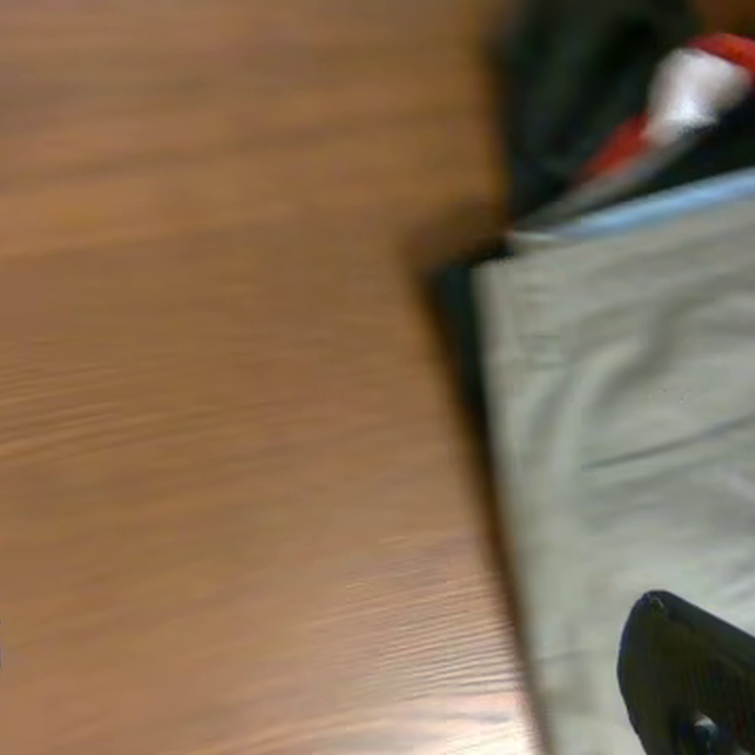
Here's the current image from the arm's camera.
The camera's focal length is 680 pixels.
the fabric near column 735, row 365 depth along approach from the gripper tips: 0.242m
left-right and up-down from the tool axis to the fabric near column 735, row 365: right 0.214m, down 0.066m
